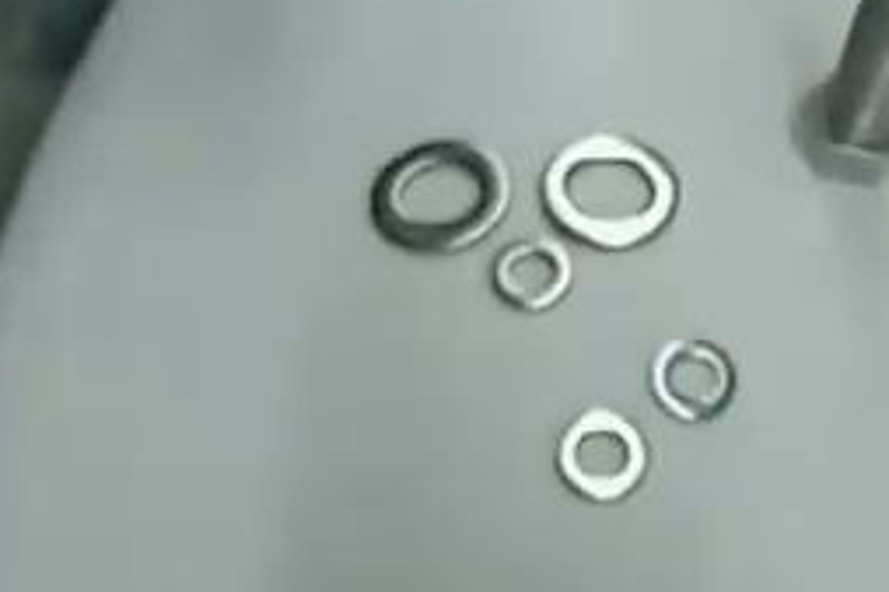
<question>3 centimeters of clearance, enough for the small washer located at (600, 425)? Write 1 for yes and 0 for no.</question>
<answer>1</answer>
